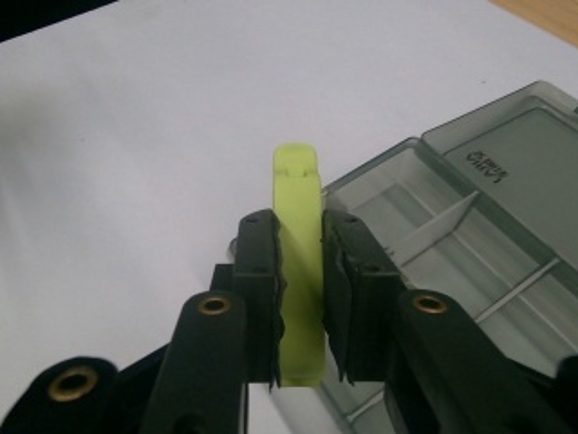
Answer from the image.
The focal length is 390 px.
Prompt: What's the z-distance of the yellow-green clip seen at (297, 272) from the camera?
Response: 9.3 centimeters

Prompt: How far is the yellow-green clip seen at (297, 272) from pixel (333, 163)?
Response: 19.5 centimeters

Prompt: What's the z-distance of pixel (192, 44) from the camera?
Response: 35.6 centimeters

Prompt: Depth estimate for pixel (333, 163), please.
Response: 27.9 centimeters

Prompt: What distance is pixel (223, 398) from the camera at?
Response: 4.5 centimeters

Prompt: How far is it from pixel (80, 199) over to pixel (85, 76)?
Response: 13.6 centimeters

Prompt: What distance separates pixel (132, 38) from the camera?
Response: 36.3 centimeters

